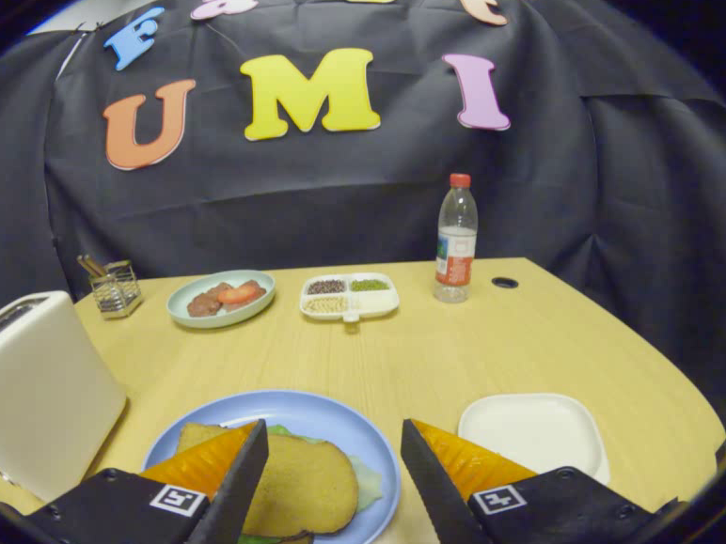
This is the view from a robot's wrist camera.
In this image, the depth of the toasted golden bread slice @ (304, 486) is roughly 0.142 m.
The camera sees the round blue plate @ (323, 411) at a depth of 0.246 m.
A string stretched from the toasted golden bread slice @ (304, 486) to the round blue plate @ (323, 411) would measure 0.104 m.
